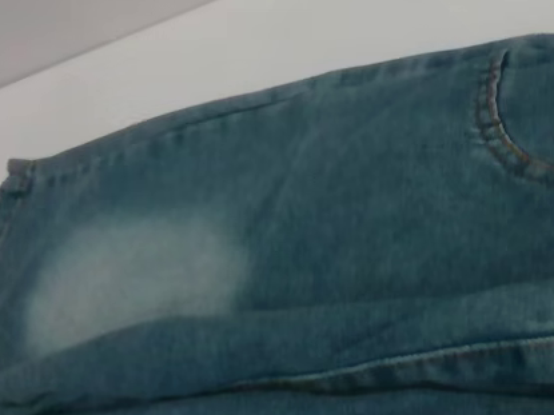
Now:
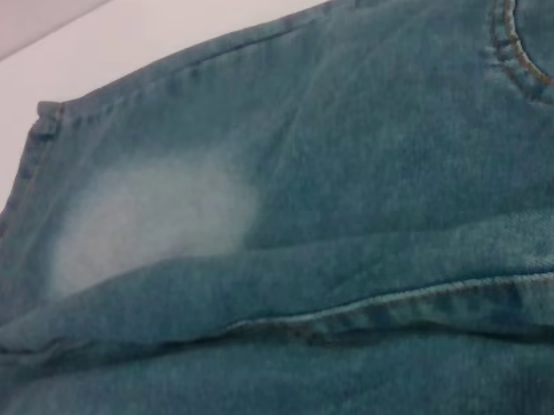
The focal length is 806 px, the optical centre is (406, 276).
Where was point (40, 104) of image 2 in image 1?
[10, 161]
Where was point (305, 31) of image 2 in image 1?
[291, 104]
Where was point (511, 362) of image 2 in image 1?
[515, 414]
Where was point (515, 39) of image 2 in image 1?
[498, 122]
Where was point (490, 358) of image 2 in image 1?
[494, 410]
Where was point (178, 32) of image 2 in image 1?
[154, 97]
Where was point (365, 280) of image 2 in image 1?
[373, 340]
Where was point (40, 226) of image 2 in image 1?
[13, 282]
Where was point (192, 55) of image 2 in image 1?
[175, 120]
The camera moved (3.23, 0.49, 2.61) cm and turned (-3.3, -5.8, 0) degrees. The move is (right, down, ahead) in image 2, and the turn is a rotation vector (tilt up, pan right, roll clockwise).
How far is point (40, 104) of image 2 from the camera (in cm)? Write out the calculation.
Same point in image 1: (10, 161)
Lens distortion: small
Without the rotation = (10, 161) rotated by (3.3, 5.8, 0) degrees = (104, 119)
Shift in x = 104 − 40 = 64 px
Pixels from centre = 104 − 406 = -302 px
Depth = (focal length × move right − pixels from centre × move ahead) / shift = (806 × 3.23 − (-302) × 2.61) / 64 = (2603.38 − (-788.22)) / 64 = 3391.6 / 64 = 53.0 cm
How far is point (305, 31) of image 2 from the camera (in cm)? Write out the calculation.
Same point in image 1: (291, 104)
Lens distortion: small
Without the rotation = (291, 104) rotated by (3.3, 5.8, 0) degrees = (372, 57)
Shift in x = 372 − 305 = 67 px
Pixels from centre = 372 − 406 = -34 px
Depth = (focal length × move right − pixels from centre × move ahead) / shift = (806 × 3.23 − (-34) × 2.61) / 67 = (2603.38 − (-88.74)) / 67 = 2692.12 / 67 = 40.2 cm
